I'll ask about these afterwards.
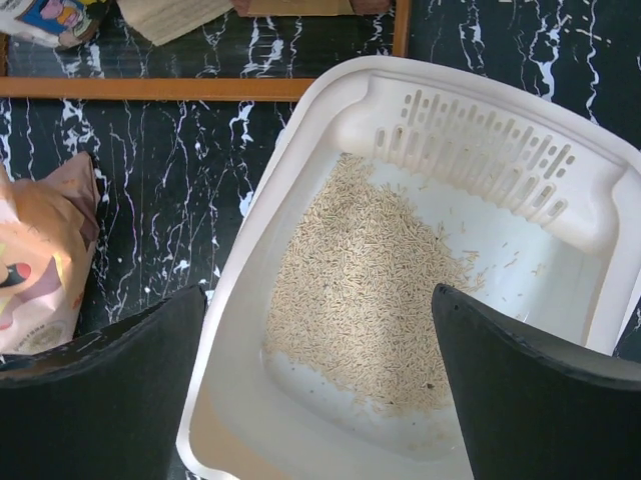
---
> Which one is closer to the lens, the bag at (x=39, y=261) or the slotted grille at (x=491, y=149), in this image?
the slotted grille
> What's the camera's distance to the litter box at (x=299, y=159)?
28.7 centimetres
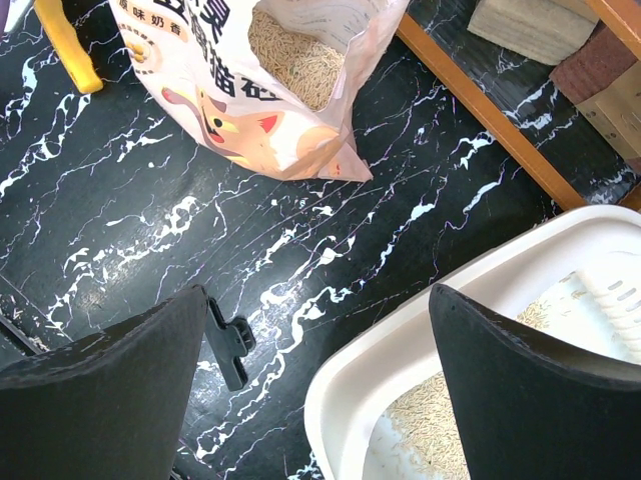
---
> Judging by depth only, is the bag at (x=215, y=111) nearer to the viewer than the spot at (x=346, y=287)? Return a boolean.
true
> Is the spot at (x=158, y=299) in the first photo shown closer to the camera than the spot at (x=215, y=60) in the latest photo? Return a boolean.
false
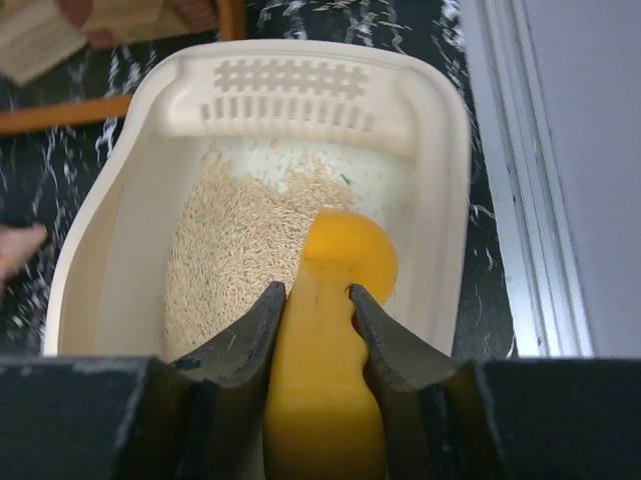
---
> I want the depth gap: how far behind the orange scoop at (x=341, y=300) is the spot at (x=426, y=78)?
15.3 centimetres
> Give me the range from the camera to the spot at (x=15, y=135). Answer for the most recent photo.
45.4 centimetres
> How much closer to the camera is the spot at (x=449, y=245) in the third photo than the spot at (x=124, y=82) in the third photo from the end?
14.0 centimetres
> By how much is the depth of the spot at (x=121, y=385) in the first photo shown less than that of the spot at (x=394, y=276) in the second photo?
33.2 centimetres
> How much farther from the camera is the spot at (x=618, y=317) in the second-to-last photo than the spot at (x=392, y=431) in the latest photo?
27.2 centimetres
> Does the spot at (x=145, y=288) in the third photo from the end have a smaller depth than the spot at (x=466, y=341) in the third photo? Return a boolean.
false
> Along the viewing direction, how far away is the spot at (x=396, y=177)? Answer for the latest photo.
37.1 centimetres
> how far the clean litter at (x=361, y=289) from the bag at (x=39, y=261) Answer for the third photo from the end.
31.8 centimetres
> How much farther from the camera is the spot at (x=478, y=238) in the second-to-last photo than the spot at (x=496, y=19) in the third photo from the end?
6.5 centimetres
